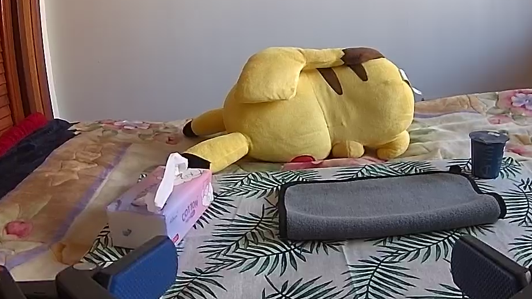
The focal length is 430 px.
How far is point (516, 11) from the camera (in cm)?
178.0
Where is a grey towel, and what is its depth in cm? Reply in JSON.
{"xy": [389, 204], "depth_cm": 56.5}
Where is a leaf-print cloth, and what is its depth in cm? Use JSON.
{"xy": [314, 293], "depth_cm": 40.2}
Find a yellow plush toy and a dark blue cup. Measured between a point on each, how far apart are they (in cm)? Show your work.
Yellow plush toy: at (320, 111), depth ~ 81.5 cm
Dark blue cup: at (487, 153), depth ~ 64.7 cm
Difference in the image plane ~ 27.7 cm
Depth difference = 81.5 - 64.7 = 16.8 cm
Total distance = sqrt(difference in the image plane**2 + depth difference**2) = sqrt(27.7**2 + 16.8**2) = 32.4 cm
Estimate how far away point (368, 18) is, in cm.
177.0
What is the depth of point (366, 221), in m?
0.506
